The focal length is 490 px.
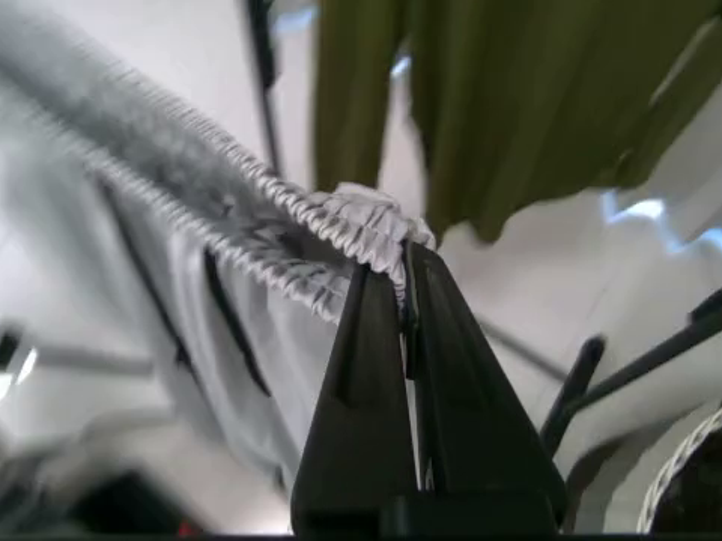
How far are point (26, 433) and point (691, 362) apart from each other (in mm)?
1362

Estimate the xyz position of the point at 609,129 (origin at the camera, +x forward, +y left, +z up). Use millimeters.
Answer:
(583, -298, 169)

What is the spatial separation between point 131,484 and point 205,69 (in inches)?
48.35

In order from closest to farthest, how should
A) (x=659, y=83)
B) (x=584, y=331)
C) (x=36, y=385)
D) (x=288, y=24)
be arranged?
(x=659, y=83)
(x=36, y=385)
(x=584, y=331)
(x=288, y=24)

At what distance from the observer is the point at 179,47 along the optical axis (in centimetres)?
153.2

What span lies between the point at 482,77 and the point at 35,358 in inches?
39.20

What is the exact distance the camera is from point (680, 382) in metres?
1.04

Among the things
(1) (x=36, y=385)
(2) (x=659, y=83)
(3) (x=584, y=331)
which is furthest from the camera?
(3) (x=584, y=331)

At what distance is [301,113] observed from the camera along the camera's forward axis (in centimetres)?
139.7

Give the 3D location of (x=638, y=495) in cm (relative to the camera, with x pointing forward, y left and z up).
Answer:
(54.0, -30.8, -25.0)

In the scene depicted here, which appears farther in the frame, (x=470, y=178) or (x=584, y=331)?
(x=584, y=331)

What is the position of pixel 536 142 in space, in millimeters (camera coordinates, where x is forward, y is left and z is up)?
(527, -189, 139)

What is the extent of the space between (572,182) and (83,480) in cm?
78.2

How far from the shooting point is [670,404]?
3.325ft

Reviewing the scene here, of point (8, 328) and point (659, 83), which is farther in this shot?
point (8, 328)

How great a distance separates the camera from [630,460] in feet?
2.22

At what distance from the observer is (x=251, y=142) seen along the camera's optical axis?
1.34 meters

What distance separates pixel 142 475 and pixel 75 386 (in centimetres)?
37.5

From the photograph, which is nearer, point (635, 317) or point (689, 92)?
point (689, 92)

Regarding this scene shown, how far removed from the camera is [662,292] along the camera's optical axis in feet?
3.76

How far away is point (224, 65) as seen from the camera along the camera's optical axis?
1494mm

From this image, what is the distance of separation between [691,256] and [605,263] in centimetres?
22.3

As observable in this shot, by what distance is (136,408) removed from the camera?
3.108 ft
